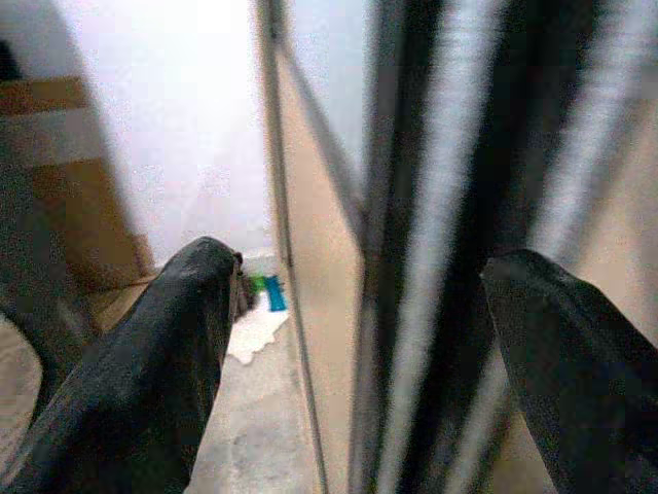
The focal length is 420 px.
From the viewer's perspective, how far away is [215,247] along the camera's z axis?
3.53 inches

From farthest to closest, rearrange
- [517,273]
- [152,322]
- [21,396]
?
[21,396]
[517,273]
[152,322]

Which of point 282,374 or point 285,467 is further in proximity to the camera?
point 282,374

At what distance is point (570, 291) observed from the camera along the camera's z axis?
7.4 centimetres

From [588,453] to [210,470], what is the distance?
895 mm

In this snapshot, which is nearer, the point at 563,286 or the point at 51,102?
the point at 563,286

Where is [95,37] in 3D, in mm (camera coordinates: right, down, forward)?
(-485, -434, 872)

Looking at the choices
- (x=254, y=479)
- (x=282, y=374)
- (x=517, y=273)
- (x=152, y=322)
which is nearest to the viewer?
(x=152, y=322)

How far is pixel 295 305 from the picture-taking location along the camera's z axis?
1.015 metres

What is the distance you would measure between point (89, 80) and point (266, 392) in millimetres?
787

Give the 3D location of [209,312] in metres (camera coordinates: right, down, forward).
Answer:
(-0.021, 0.012, 0.076)

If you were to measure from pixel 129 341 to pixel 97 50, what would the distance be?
1033mm

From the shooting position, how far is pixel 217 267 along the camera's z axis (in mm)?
83

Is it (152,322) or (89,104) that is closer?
(152,322)

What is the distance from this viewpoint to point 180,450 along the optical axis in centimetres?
6.8

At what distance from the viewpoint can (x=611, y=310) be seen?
0.230 feet

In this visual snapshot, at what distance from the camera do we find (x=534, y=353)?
0.080m

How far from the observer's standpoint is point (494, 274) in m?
0.097

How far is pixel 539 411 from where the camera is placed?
7.9 centimetres

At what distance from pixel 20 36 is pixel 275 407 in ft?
3.056

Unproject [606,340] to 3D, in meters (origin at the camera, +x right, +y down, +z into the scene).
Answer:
(0.043, 0.015, 0.065)

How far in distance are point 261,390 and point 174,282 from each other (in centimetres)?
93.5

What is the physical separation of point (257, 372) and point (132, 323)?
966 mm
